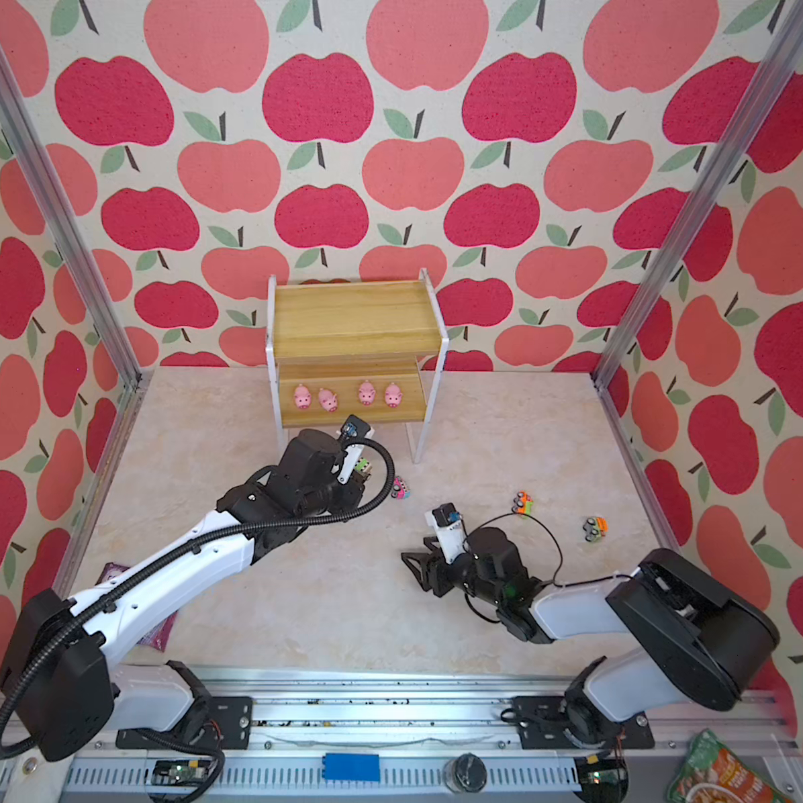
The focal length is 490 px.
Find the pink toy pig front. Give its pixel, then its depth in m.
(393, 394), 0.950 m
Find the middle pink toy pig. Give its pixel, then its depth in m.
(328, 401), 0.936 m
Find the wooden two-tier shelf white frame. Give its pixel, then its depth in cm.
(342, 353), 80.2 cm
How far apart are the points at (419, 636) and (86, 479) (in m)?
0.761
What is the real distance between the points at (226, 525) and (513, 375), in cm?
93.2
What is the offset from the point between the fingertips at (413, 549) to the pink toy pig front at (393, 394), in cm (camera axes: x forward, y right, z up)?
4.3, -3.4, 28.9
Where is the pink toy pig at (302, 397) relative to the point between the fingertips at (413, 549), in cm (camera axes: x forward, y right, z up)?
3.6, -20.9, 28.2
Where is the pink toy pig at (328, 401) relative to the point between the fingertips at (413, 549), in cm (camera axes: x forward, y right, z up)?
2.9, -15.8, 27.5
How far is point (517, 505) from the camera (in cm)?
97.5
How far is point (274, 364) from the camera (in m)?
0.799
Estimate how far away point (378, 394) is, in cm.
96.1
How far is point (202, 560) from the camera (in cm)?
50.4
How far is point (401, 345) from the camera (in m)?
0.818
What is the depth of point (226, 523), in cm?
54.7
